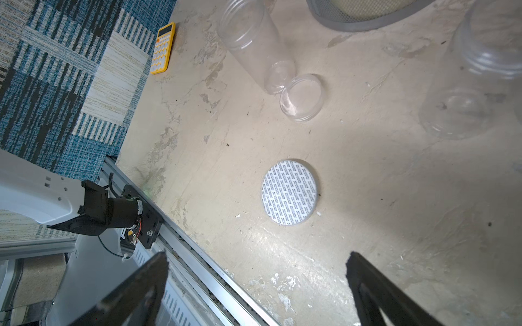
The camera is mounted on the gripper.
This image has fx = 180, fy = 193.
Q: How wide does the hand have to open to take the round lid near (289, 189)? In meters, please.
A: ~0.082 m.
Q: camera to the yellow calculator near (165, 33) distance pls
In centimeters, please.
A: ~55.2 cm.
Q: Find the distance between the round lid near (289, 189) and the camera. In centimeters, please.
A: ~25.8 cm.
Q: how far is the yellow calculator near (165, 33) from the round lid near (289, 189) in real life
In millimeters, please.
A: ~590 mm.
